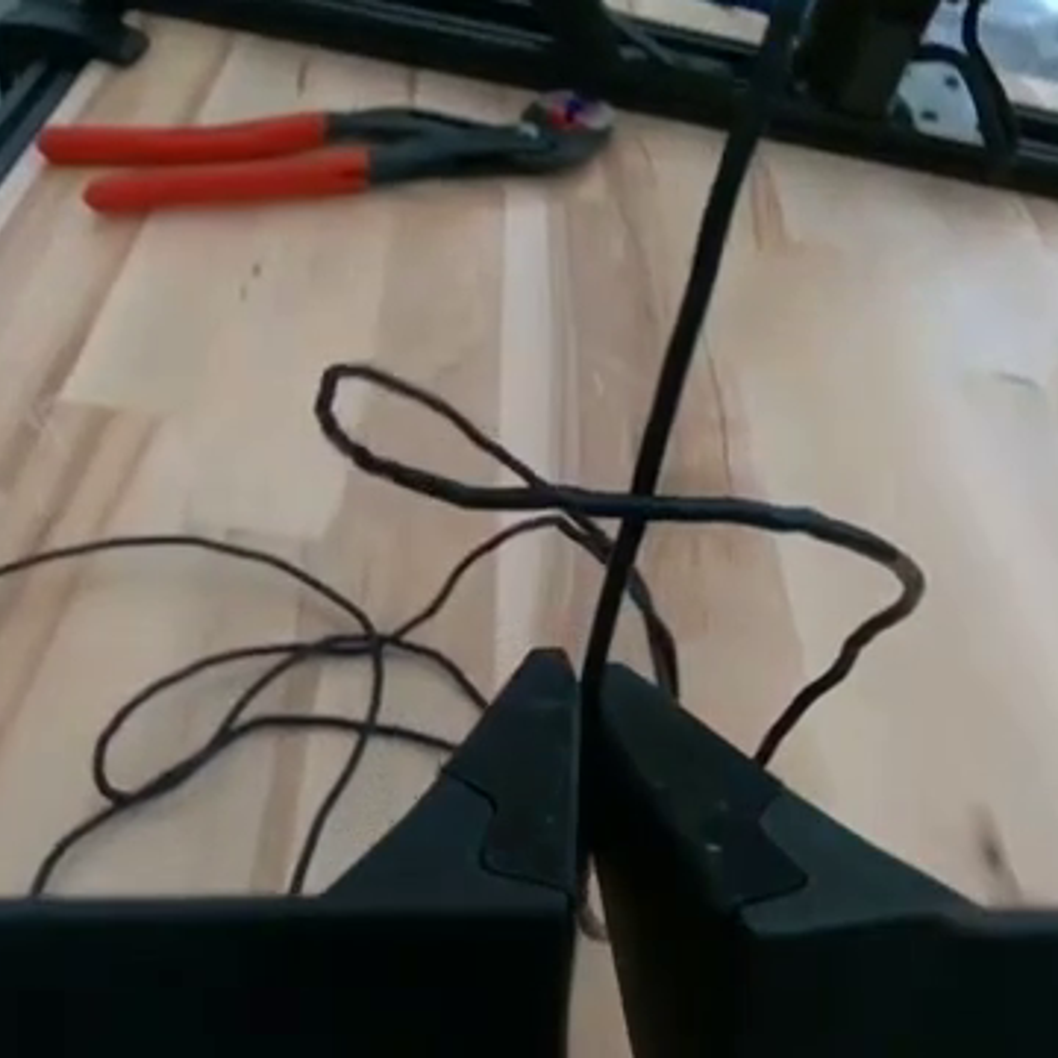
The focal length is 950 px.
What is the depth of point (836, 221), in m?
0.441
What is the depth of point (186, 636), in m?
0.232
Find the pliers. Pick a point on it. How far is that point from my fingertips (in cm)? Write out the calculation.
Where the fingertips would meet: pixel (585, 695), depth: about 10.9 cm
Pliers: pixel (224, 163), depth: about 36.9 cm
Ahead = object depth - fingertip depth = 36.9 - 10.9 = 26.0 cm
Right of the fingertips: about -11.5 cm
Down from the fingertips: about -16.3 cm
Straight-line distance = sqrt(ahead^2 + right^2 + down^2) = sqrt(26.0^2 + (-11.5)^2 + (-16.3)^2) = 32.8 cm
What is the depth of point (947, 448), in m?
0.343
